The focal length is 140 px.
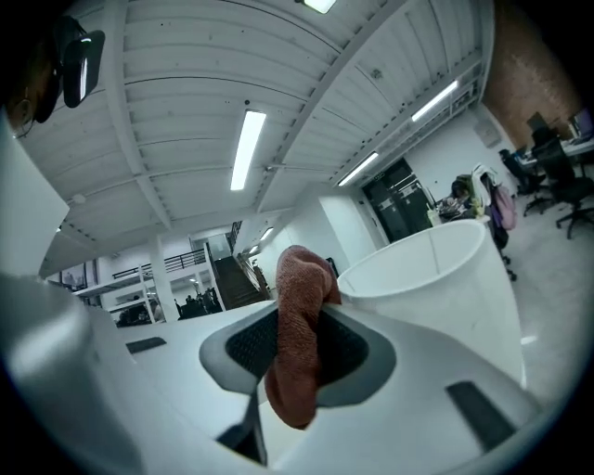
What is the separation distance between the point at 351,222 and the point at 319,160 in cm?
177.5

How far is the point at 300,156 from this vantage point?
7.941 ft

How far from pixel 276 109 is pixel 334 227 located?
8.442 ft

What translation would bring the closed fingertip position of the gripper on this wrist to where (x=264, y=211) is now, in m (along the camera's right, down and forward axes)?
(-0.853, -0.653, 3.476)

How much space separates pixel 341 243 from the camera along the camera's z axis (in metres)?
3.147

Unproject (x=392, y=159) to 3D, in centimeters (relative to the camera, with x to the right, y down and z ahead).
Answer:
(259.7, -206.5, 316.2)

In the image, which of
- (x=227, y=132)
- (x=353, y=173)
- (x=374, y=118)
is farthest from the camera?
(x=353, y=173)

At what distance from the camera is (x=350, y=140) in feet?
7.919

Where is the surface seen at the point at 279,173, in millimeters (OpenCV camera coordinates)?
(-320, -1082, 2359)

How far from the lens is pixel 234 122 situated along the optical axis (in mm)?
1330

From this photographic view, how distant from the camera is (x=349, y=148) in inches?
105.04

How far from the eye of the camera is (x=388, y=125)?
85.59 inches

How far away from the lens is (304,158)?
2505mm

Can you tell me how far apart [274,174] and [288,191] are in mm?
1044

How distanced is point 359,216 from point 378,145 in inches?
77.65

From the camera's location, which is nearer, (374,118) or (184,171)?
(184,171)

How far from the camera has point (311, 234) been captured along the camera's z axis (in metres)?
3.806

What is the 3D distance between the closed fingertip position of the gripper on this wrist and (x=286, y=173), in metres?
2.912

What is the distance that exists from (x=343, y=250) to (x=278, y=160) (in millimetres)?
2324

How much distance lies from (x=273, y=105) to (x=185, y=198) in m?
2.085

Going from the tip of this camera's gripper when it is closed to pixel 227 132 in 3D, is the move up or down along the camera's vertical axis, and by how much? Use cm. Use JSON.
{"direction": "up", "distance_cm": 131.6}

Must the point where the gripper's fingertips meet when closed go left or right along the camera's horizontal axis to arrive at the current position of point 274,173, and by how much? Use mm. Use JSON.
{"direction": "left", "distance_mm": 412}

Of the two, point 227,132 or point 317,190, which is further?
point 317,190

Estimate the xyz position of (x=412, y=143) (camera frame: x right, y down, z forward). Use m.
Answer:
(2.988, -2.365, 2.651)

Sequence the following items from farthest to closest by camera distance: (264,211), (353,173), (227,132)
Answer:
(264,211), (353,173), (227,132)

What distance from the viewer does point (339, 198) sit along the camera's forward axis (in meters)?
3.729

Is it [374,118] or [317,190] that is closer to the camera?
[374,118]
